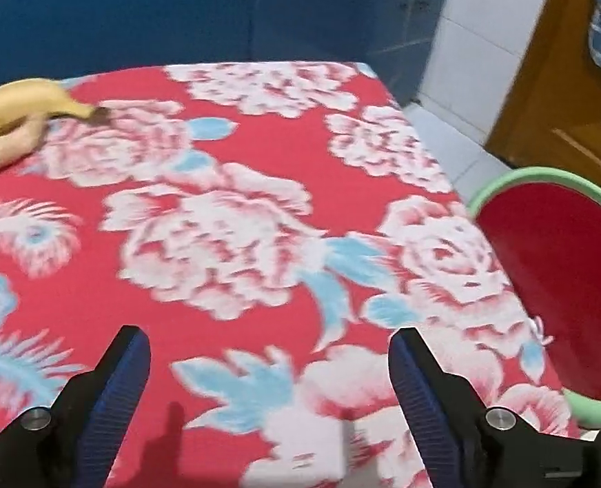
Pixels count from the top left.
i need the depth for the ginger root at [1, 161]
In m, please. 0.257 meters
Depth estimate for the table at [214, 234], please. In m, please. 0.255 meters
Need depth of pixel [380, 78] from the camera. In m, please. 1.140 meters
Which is closest to the camera between pixel [282, 244] and pixel [307, 116]? pixel [282, 244]
